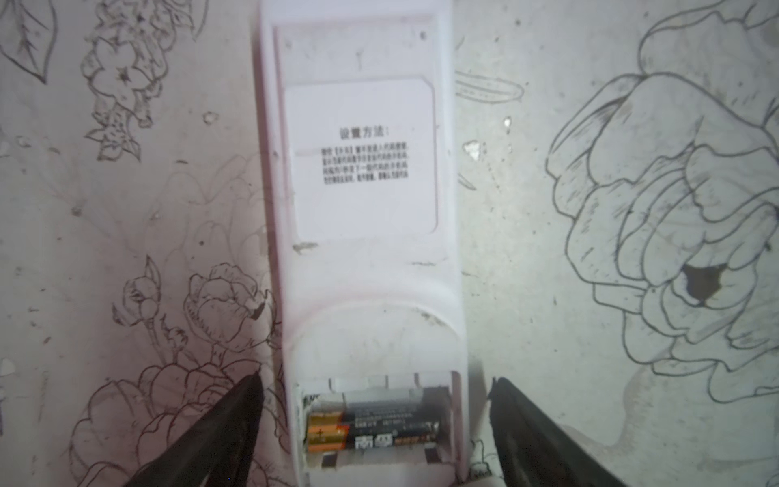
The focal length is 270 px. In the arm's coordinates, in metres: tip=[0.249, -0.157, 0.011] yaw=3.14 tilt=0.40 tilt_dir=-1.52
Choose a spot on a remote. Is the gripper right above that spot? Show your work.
Remote: pixel (362, 274)
Spot straight below the gripper: (371, 394)
Offset right in the picture ~ -0.002 m
Offset up in the picture ~ 0.041 m
Picture right, in the arm's axes = (cos(yaw), sin(yaw)) = (cos(3.14), sin(3.14)) = (-1.000, 0.002)
Picture up, in the arm's axes = (-sin(yaw), cos(yaw)) = (-0.002, -1.000)
Move = offset right * picture right + offset up * picture up = -0.002 * (-1.000, 0.002) + 0.041 * (-0.002, -1.000) = (0.002, -0.041) m
New position = tip + move = (0.249, -0.157) + (0.002, -0.041) = (0.251, -0.198) m
Length of the move = sqrt(0.002**2 + (-0.041)**2) = 0.041 m
Lined up (within 0.02 m)? 0.041 >= 0.02, so no
